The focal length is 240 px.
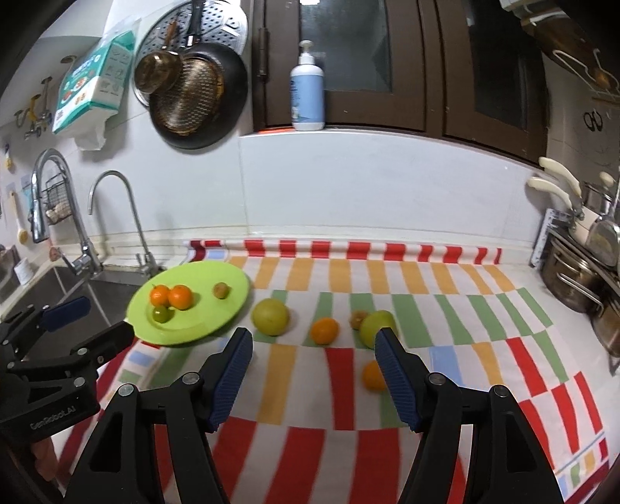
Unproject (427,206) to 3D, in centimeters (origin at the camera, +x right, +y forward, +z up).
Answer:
(22.7, 42.7, 12.2)

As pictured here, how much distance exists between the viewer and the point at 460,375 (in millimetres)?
232

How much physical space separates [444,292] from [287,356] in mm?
288

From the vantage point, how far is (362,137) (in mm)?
373

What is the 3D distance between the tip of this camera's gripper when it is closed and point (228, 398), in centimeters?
6.4

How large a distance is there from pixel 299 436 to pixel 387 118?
21.29 inches

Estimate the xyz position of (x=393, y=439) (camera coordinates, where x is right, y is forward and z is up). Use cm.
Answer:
(7.8, 17.9, -16.8)

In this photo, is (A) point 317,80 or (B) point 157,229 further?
(B) point 157,229

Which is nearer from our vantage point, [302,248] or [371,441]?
[371,441]

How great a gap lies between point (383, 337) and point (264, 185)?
1.323 ft

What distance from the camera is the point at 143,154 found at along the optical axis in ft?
1.316

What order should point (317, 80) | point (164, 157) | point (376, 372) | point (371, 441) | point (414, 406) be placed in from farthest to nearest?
point (164, 157) → point (317, 80) → point (376, 372) → point (371, 441) → point (414, 406)

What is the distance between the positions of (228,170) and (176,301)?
266 millimetres

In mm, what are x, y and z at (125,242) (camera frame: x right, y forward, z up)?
(-529, 519, 68)

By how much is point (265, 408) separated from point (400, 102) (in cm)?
56.2

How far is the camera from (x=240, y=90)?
0.323 m

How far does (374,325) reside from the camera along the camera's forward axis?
0.877 ft

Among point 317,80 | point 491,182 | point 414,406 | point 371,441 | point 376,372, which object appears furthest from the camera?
point 491,182

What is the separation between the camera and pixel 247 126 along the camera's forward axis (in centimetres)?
40.7

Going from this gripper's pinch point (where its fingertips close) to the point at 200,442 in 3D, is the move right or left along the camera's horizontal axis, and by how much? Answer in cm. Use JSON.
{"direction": "left", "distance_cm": 3.1}

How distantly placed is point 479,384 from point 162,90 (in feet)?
2.223

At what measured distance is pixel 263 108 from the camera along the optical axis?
0.409m

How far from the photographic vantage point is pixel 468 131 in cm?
38.3

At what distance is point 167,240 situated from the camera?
0.504m

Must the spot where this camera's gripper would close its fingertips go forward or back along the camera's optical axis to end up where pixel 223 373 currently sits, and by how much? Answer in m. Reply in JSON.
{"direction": "back", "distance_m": 0.052}

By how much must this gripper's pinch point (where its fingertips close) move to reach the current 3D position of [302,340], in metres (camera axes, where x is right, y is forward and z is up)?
(-0.016, 0.171, -0.059)

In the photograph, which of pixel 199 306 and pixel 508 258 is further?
pixel 508 258
